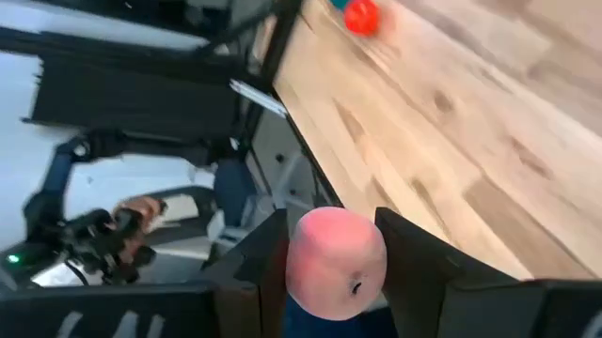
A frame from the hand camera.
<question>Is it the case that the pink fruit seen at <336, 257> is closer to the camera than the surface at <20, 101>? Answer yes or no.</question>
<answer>yes</answer>
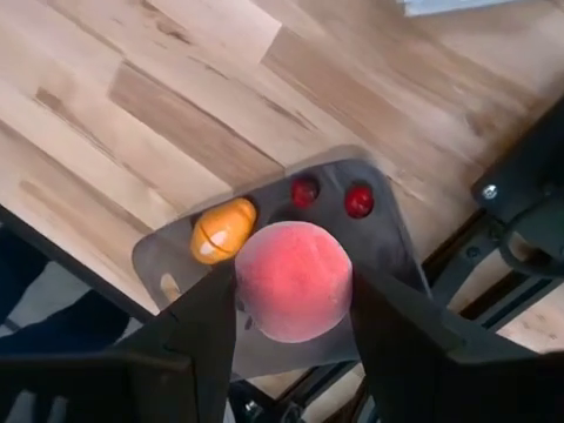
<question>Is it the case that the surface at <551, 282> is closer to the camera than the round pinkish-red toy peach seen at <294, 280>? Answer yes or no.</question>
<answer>no</answer>
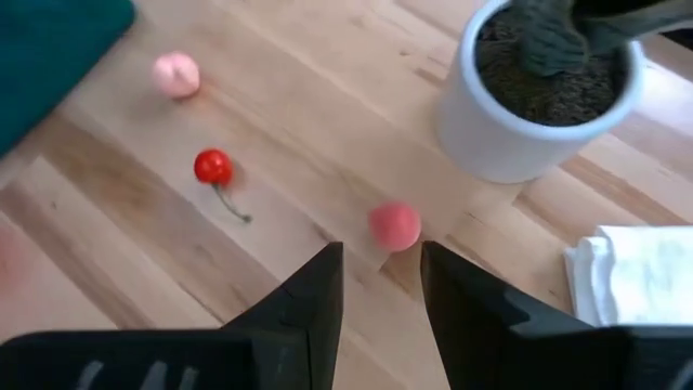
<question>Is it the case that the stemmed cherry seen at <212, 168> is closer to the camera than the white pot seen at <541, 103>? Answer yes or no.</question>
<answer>no</answer>
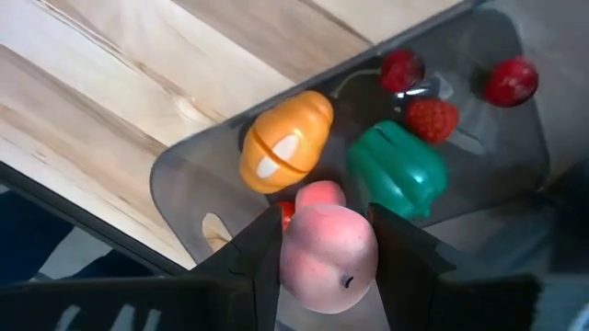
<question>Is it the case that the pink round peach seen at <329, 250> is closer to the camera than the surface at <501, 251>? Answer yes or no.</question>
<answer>yes</answer>
